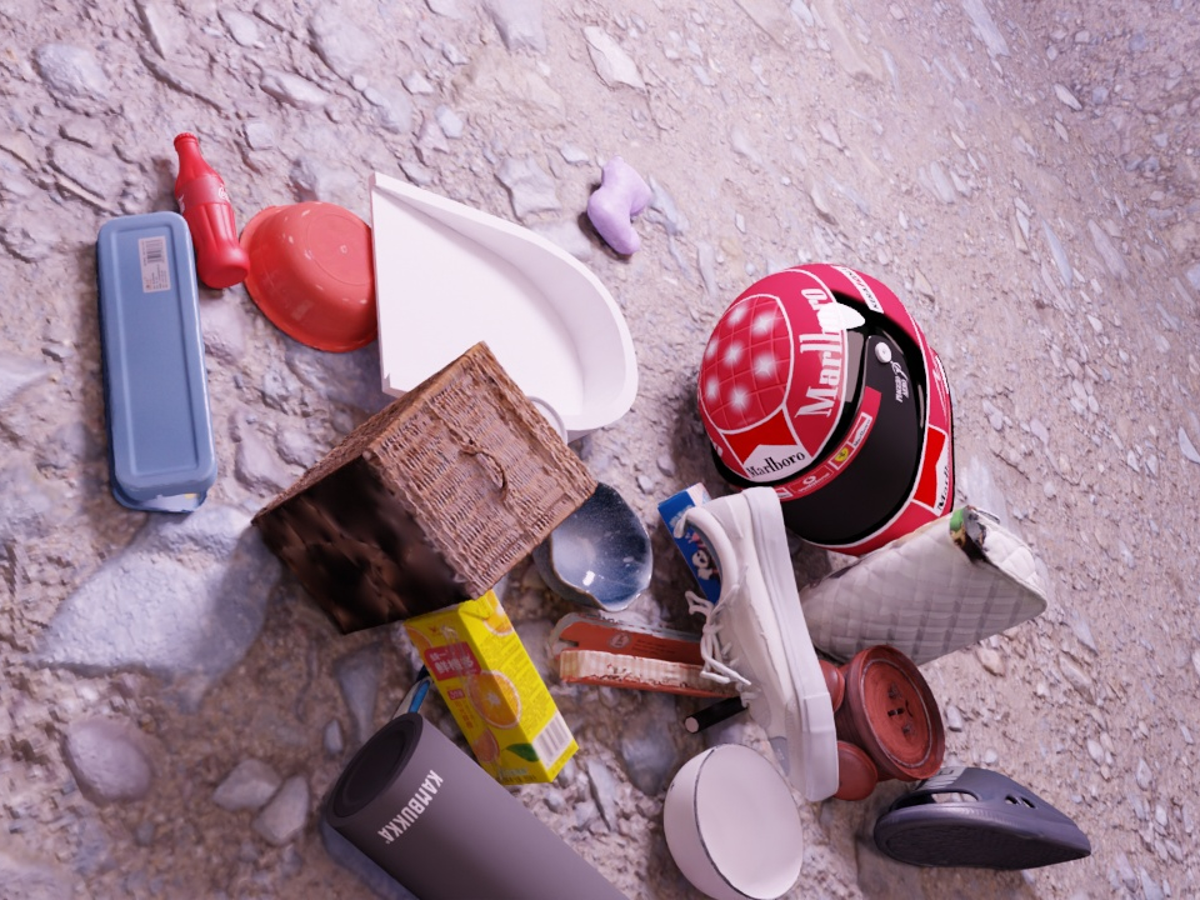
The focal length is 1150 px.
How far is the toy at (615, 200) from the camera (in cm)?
115.8
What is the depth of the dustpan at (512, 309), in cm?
93.0
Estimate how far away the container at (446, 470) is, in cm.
72.1
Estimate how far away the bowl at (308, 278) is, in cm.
87.0
